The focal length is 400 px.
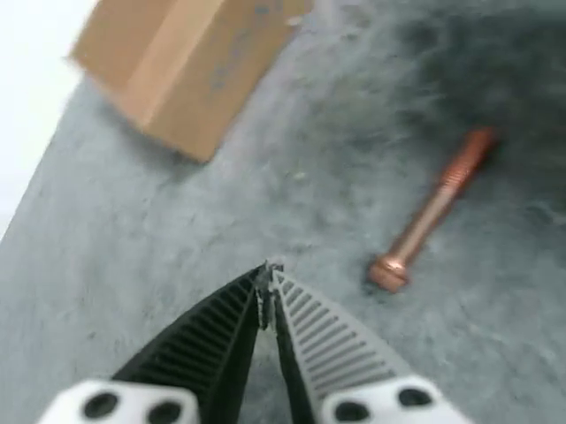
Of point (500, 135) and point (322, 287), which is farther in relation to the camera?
point (322, 287)

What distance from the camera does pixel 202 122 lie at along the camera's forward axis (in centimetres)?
23.0

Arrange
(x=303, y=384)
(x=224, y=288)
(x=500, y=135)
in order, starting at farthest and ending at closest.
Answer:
(x=500, y=135), (x=224, y=288), (x=303, y=384)

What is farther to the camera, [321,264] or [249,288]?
[321,264]

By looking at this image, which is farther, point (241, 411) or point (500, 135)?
point (241, 411)

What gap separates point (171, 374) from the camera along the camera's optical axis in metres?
0.083

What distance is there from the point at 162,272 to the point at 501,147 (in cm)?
20.2

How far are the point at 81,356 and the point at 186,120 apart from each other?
190mm

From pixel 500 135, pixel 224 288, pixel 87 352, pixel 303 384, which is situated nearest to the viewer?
pixel 303 384

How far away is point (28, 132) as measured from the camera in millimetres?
397

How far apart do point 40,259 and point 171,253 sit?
7.04 inches

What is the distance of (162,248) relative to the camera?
26.3 centimetres

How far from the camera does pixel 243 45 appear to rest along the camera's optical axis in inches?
8.60

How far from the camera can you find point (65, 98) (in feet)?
1.327

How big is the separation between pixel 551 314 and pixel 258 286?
0.100m

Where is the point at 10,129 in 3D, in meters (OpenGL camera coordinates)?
(-0.264, 0.080, -0.385)

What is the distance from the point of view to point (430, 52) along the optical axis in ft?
0.608

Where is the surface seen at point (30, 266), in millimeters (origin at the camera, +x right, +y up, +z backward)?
(-232, -49, -366)

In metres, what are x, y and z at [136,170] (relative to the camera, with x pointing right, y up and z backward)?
(-0.112, 0.032, -0.305)

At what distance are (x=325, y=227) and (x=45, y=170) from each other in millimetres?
332

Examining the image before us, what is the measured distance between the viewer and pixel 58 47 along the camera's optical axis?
37.9 cm

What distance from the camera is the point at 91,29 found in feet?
0.974

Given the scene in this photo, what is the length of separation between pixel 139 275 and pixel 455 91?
0.219 m
